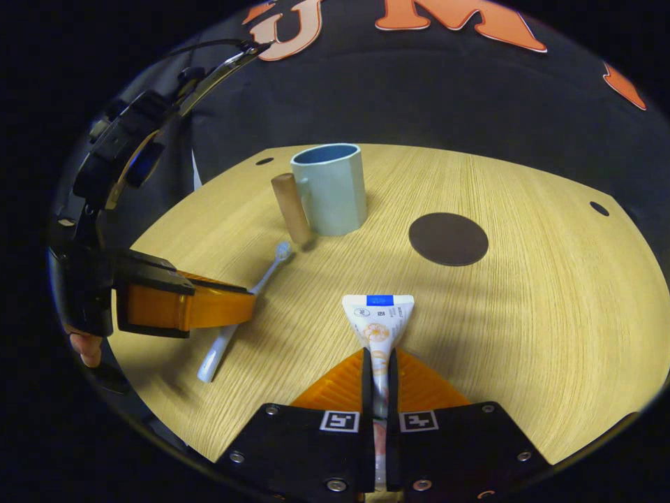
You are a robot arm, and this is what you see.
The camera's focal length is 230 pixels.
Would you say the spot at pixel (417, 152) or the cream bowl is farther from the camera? I don't see the cream bowl anywhere in the frame.
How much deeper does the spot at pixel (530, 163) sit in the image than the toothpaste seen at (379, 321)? 18.3 cm
